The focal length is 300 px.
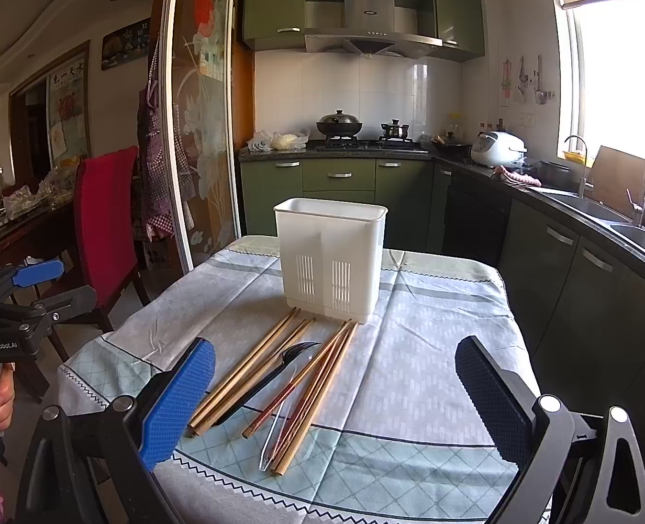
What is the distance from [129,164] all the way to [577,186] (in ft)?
6.860

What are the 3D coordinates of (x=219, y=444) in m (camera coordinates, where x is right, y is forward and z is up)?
(-0.103, 0.239, -0.180)

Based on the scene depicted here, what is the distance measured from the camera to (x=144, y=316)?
42.5cm

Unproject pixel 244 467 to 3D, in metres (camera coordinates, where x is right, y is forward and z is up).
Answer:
(-0.074, 0.219, -0.190)

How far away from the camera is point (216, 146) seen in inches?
55.42

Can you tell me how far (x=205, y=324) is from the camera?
1.355 feet

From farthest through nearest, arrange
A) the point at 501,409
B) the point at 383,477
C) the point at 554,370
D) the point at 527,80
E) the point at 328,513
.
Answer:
the point at 527,80
the point at 554,370
the point at 383,477
the point at 328,513
the point at 501,409

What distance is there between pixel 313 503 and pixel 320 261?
0.286m

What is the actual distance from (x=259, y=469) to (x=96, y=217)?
106.3 centimetres

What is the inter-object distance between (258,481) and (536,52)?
7.139ft

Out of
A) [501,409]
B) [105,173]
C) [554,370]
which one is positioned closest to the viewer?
[501,409]

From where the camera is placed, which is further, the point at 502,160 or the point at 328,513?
the point at 502,160

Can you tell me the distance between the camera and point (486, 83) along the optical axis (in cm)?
164.5

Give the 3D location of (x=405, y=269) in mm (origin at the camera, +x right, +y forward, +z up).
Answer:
(158, 545, -15)

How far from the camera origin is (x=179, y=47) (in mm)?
820

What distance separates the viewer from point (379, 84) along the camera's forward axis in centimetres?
199.8

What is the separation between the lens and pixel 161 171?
1129 millimetres

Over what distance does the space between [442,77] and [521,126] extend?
89.5 centimetres

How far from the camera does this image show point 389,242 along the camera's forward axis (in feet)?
6.688

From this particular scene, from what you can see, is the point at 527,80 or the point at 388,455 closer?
the point at 388,455

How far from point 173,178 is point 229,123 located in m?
0.822

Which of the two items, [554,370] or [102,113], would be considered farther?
[102,113]

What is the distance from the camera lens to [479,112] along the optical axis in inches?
71.24
